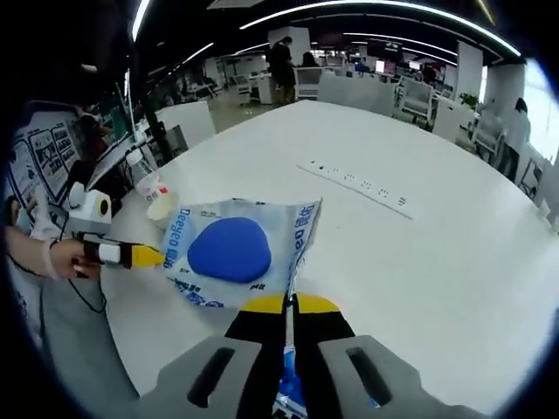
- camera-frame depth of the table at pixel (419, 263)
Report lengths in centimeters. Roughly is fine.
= 23
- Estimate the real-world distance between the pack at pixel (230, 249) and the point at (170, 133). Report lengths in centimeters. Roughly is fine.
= 208
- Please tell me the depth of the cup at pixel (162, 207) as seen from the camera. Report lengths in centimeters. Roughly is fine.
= 28
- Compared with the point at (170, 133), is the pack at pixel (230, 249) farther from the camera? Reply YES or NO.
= NO
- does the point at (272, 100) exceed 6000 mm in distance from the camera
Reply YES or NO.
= NO
